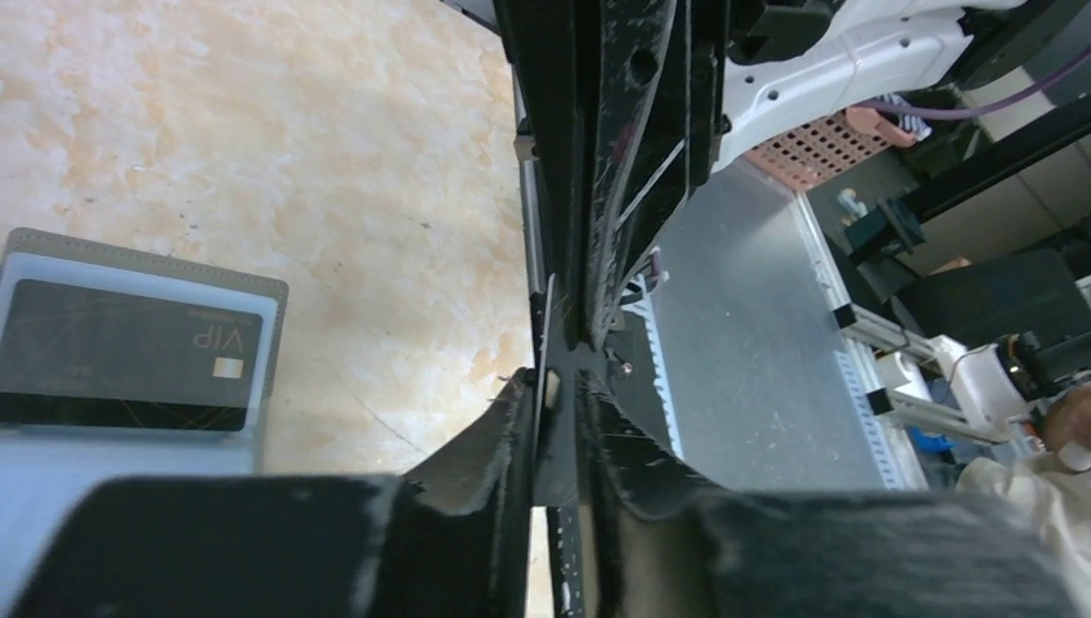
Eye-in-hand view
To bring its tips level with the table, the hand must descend 6.9 in.
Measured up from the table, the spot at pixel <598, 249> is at 7.6 in.
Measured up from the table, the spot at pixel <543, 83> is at 8.1 in.
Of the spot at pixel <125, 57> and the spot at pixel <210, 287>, the spot at pixel <125, 57> is lower.
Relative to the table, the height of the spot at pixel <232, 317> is 1.1 in.
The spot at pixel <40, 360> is 0.8 in above the table.
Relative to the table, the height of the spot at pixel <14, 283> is 1.2 in.
